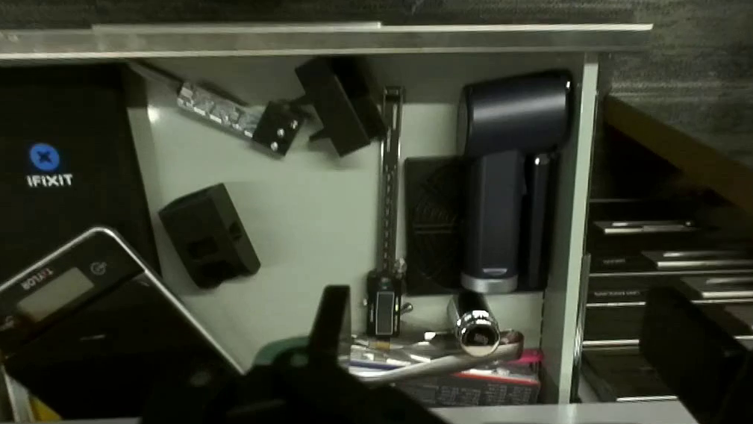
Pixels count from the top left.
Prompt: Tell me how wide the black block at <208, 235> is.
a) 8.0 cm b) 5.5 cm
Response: b

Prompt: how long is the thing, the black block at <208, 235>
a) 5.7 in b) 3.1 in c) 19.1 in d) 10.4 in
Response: b

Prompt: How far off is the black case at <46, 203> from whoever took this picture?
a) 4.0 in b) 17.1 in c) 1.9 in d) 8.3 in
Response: b

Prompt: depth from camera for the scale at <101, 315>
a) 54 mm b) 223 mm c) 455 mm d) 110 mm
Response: c

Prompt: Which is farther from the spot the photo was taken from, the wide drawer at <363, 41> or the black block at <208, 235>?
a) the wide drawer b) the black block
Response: b

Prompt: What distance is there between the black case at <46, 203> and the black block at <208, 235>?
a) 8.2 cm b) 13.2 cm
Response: b

